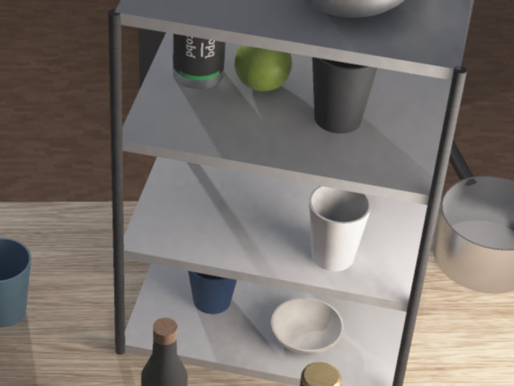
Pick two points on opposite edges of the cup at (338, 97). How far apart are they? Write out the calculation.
Real size ≈ 6.7 cm
Edge pixels: (313, 93), (366, 102)
Size in pixels = sqrt((366 - 313)^2 + (102 - 93)^2) = 54 px
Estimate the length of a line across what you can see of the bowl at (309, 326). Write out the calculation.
Real size ≈ 10.3 cm
Edge pixels: (271, 326), (343, 326)
Size in pixels = 343 - 271 = 72 px
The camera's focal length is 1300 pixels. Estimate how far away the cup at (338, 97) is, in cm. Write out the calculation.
Depth = focal length * real size / size in pixels = 1300 * 6.7 / 54 = 161.3 cm
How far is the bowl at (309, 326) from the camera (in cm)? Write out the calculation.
Depth = focal length * real size / size in pixels = 1300 * 10.3 / 72 = 186.0 cm
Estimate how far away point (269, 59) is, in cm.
165.2
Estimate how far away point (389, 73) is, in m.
1.75
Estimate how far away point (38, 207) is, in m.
2.08
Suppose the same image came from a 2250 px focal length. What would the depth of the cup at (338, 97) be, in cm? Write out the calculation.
Depth = focal length * real size / size in pixels = 2250 * 6.7 / 54 = 279.2 cm
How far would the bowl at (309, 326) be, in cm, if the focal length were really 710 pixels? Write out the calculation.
Depth = focal length * real size / size in pixels = 710 * 10.3 / 72 = 101.6 cm
